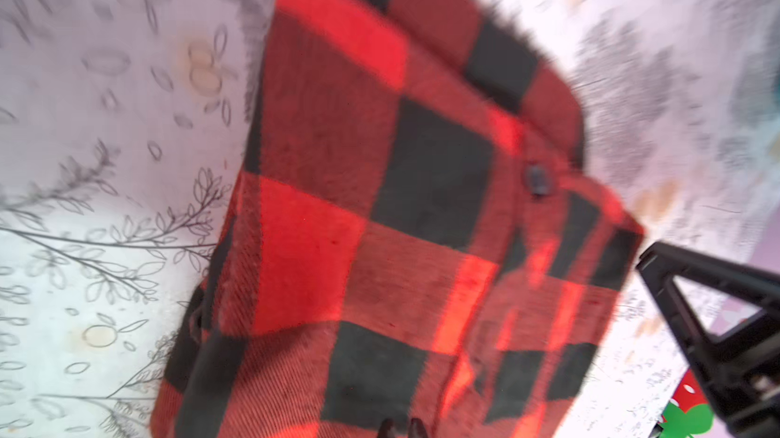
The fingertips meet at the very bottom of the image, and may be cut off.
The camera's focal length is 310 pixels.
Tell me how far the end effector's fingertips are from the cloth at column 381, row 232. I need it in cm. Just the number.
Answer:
5.9
